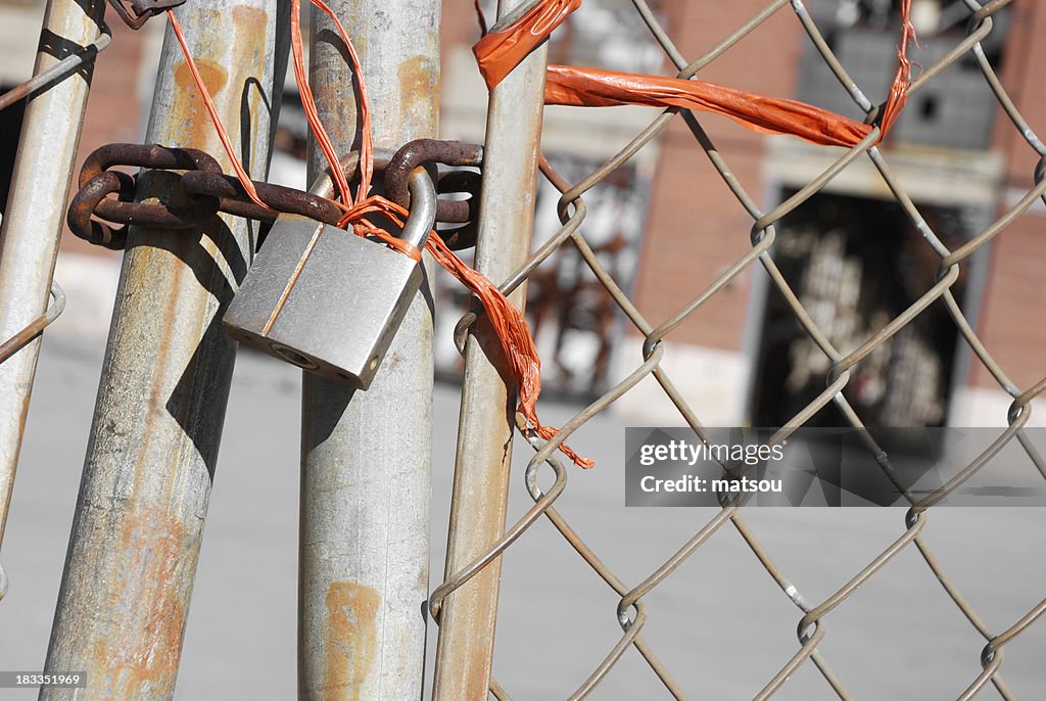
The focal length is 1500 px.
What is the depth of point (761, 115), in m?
0.60
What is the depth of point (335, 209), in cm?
52.6
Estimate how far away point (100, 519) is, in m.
0.56
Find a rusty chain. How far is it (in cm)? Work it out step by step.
Pixel: (236, 202)
Endpoints: (74, 195), (478, 183)
Span in pixels = sqrt((478 - 74)**2 + (195 - 183)**2) = 404 px
True span ~ 14.6 cm
Distance = focal length * true span / span in pixels = 1500 * 14.6 / 404 = 54.2 cm
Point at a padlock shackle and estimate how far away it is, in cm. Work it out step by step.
Pixel: (420, 208)
Endpoints: (418, 248), (423, 166)
Span in pixels = sqrt((423 - 418)**2 + (248 - 166)**2) = 82 px
True span ~ 2.9 cm
Distance = focal length * true span / span in pixels = 1500 * 2.9 / 82 = 53.0 cm
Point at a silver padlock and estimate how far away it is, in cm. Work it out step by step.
Pixel: (332, 293)
Endpoints: (246, 343), (434, 222)
Span in pixels = sqrt((434 - 246)**2 + (343 - 222)**2) = 224 px
True span ~ 7.7 cm
Distance = focal length * true span / span in pixels = 1500 * 7.7 / 224 = 51.6 cm
